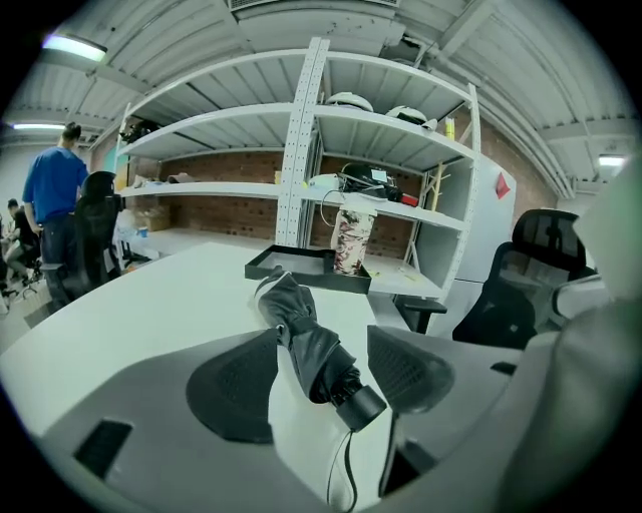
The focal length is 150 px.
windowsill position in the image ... Not in the image.
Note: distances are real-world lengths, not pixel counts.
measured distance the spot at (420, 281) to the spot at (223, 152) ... 2020 mm.
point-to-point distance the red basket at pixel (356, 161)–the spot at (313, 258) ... No red basket in view.
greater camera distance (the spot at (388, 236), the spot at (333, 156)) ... The spot at (388, 236).
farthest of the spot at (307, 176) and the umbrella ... The spot at (307, 176).
